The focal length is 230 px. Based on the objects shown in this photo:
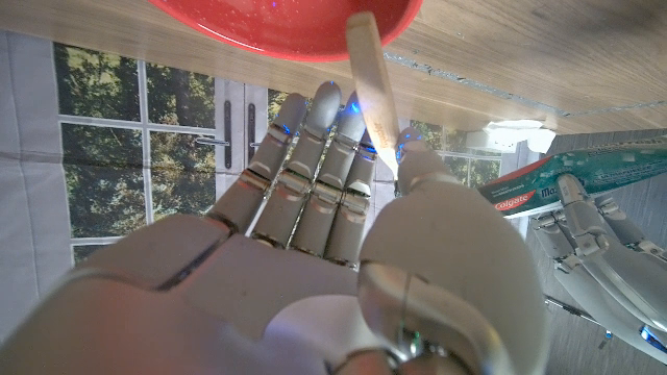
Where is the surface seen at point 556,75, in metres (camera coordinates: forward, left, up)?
(0.302, -0.284, 0.145)

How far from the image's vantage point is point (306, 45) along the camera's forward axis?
0.194 metres

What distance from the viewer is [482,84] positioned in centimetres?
35.7

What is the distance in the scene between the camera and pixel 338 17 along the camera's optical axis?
0.175 meters

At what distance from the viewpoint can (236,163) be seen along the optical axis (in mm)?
489

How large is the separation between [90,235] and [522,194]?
2.198ft

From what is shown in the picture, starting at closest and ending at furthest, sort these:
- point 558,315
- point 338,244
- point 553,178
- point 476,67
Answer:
point 338,244 < point 553,178 < point 476,67 < point 558,315

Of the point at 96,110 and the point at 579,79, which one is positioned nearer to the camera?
the point at 579,79

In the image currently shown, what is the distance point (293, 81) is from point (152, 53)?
0.729ft

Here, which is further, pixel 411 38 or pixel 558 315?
pixel 558 315

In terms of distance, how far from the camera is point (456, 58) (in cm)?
28.8

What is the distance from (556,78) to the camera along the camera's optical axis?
0.311 metres

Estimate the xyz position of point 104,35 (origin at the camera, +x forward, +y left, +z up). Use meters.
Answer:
(0.327, 0.327, 0.208)

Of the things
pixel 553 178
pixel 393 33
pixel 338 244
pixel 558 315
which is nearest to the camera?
pixel 338 244

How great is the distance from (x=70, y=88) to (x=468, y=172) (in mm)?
936

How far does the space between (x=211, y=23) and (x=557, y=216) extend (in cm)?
35.1

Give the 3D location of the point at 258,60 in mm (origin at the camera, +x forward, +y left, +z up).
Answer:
(356, 120, 191)

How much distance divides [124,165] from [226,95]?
0.218 meters

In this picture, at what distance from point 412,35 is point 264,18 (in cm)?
15.5

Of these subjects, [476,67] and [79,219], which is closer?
[476,67]

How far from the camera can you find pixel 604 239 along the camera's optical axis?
185 mm

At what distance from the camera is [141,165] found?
0.433 metres

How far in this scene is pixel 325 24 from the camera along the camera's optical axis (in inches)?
7.17
